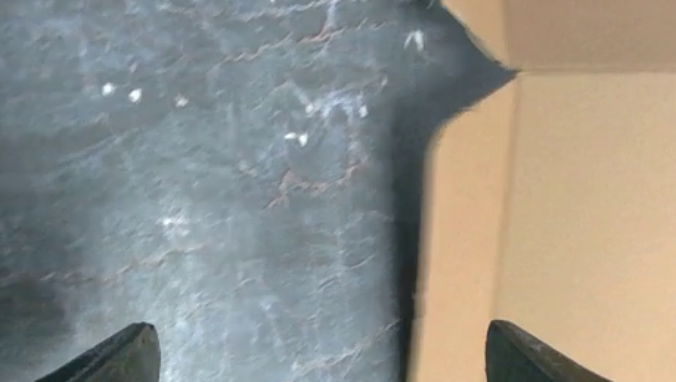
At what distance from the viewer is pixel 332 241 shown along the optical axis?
0.723ft

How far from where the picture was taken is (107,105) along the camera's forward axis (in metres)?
0.153

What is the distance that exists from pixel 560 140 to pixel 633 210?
0.150ft

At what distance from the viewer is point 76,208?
5.83 inches

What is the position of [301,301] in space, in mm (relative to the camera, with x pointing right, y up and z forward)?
(-12, -37, 211)

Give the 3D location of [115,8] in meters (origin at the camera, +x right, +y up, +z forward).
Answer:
(-0.052, 0.043, 0.153)

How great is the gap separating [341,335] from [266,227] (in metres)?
0.058

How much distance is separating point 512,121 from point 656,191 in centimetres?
7.1

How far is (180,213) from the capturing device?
17.1cm

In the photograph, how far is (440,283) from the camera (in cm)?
25.0

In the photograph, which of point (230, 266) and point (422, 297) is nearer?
point (230, 266)

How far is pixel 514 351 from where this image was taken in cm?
12.5

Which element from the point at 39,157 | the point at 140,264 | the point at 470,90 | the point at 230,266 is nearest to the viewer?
the point at 39,157

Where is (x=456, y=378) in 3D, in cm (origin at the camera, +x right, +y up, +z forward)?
(5.2, -8.3, 27.5)

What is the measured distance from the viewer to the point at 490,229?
26.8 centimetres

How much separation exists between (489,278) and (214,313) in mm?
138

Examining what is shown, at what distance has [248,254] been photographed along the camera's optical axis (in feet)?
0.626

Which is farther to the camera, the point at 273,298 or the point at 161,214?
the point at 273,298

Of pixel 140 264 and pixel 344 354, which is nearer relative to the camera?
pixel 140 264

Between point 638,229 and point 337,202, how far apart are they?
0.144m

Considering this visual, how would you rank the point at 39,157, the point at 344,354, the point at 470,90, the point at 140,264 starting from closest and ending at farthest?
1. the point at 39,157
2. the point at 140,264
3. the point at 344,354
4. the point at 470,90

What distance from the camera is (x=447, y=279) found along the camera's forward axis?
253 mm

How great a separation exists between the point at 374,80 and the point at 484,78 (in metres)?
0.080
